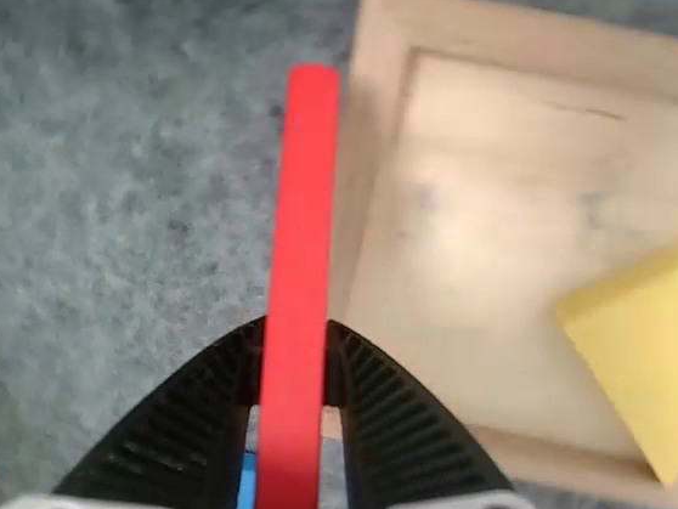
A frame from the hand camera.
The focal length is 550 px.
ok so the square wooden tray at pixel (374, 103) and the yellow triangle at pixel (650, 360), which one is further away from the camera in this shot yellow triangle
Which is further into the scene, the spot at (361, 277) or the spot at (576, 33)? spot at (361, 277)
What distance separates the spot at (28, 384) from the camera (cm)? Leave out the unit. 18.0
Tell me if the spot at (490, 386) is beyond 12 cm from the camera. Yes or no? yes
